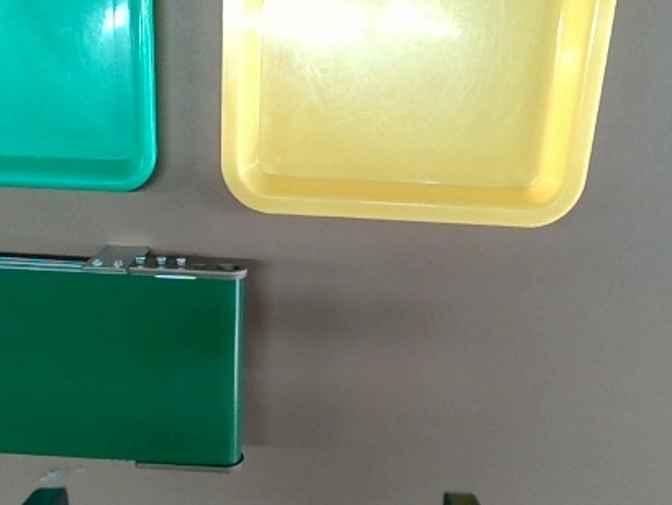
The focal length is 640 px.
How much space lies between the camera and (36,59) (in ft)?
1.522

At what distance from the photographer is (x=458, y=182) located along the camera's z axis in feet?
1.620

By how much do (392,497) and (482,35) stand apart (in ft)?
1.285

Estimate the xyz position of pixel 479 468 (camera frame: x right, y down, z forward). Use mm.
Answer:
(126, 190, 557)

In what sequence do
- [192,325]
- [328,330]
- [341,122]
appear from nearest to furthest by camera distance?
[192,325]
[341,122]
[328,330]

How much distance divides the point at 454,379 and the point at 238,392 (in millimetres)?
185

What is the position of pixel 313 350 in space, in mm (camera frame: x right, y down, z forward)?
(-19, 81, 526)

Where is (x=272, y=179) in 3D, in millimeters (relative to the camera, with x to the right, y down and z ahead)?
(-48, -55, 484)

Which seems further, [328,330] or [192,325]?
[328,330]

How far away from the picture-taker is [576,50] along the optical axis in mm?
460

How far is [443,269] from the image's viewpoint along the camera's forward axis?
0.510 metres

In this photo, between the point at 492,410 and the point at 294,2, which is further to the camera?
the point at 492,410

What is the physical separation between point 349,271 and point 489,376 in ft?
0.490

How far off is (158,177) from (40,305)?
0.130 meters

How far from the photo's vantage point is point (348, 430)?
54.5 cm

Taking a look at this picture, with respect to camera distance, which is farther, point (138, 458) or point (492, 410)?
point (492, 410)

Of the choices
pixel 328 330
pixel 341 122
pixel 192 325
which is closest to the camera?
pixel 192 325

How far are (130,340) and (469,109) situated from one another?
30.1 centimetres

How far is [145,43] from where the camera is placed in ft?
1.467

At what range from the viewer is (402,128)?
1.584 ft

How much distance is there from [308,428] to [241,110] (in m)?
0.273

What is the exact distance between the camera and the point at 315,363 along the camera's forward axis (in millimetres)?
529

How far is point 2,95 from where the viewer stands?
470 mm
